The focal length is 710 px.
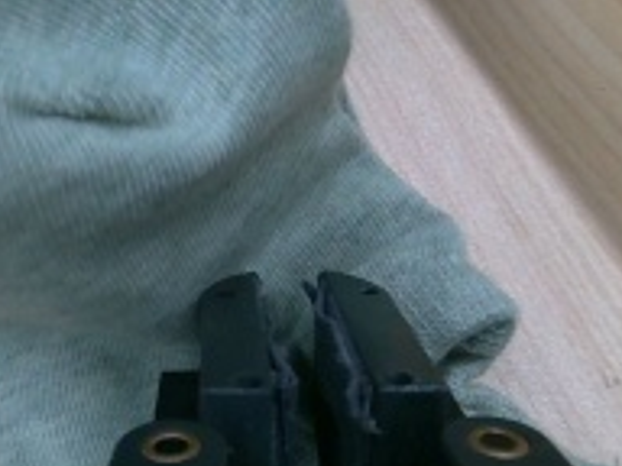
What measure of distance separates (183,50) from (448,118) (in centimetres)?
8.2

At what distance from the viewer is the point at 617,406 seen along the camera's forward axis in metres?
0.121

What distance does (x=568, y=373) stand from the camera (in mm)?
122

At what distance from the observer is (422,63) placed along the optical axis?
0.143 metres

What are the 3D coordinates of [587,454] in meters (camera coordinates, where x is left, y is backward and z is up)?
(-0.044, -0.117, -0.036)

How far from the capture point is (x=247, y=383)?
6.6cm

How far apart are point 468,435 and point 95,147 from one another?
41 millimetres

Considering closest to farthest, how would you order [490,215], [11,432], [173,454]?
[173,454], [11,432], [490,215]

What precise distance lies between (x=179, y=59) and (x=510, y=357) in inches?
3.19

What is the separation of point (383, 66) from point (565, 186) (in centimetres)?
4.1

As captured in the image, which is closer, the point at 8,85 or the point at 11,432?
the point at 8,85

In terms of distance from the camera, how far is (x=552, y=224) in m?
0.133

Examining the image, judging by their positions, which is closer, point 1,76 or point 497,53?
point 1,76

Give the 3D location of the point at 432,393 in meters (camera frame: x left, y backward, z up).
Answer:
(-0.011, -0.066, -0.015)

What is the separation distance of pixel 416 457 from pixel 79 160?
4.1cm

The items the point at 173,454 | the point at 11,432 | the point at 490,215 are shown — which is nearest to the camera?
the point at 173,454

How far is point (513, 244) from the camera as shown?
0.130 m

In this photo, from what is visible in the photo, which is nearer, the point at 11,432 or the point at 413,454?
the point at 413,454

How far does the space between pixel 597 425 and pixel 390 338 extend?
2.47 inches

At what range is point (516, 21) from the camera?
150 mm

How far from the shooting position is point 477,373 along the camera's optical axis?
0.111m

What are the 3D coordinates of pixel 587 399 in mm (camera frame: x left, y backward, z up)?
(-45, -121, -28)

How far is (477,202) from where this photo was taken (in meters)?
0.133
